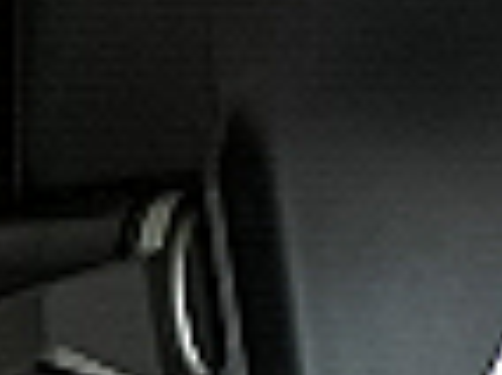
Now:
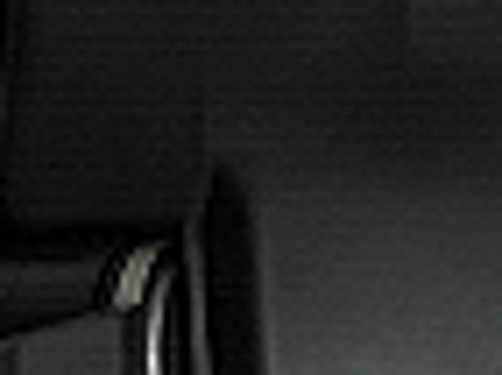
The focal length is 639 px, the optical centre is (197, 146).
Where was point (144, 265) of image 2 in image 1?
[165, 210]
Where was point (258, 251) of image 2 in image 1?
[278, 191]
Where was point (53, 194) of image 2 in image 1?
[74, 154]
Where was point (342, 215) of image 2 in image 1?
[360, 149]
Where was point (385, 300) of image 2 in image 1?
[408, 230]
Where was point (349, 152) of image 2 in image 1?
[363, 85]
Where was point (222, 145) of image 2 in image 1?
[235, 89]
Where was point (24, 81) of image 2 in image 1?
[37, 45]
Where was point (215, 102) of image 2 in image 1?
[224, 47]
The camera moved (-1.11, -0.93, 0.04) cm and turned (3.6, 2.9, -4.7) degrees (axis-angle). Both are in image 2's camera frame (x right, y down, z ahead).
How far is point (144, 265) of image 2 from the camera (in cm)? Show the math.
In image 1: (165, 210)
Lens distortion: small
Without the rotation = (165, 210) rotated by (-3.6, -2.9, 4.7) degrees = (125, 247)
Disparity in x = 125 - 144 = -19 px
Pixels from centre = 125 - 197 = -72 px
Depth = (focal length × move right - pixels from centre × move ahead) / disparity = (639 × (-1.11) - (-72) × 0.04) / (-19) = (-709.29 - (-2.88)) / (-19) = -706.41 / (-19) = 37.2 cm
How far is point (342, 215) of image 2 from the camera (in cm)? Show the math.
In image 1: (360, 149)
Lens distortion: small
Without the rotation = (360, 149) rotated by (-3.6, -2.9, 4.7) degrees = (324, 201)
Disparity in x = 324 - 342 = -18 px
Pixels from centre = 324 - 197 = 127 px
Depth = (focal length × move right - pixels from centre × move ahead) / disparity = (639 × (-1.11) - 127 × 0.04) / (-18) = (-709.29 - 5.08) / (-18) = -714.37 / (-18) = 39.7 cm
